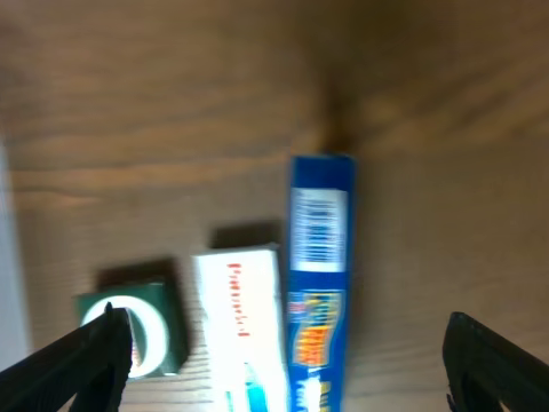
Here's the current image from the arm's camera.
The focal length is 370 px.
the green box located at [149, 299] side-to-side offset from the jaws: 9.1 centimeters to the left.
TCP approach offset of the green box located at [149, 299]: 12.1 centimeters.
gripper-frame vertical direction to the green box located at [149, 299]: Down.
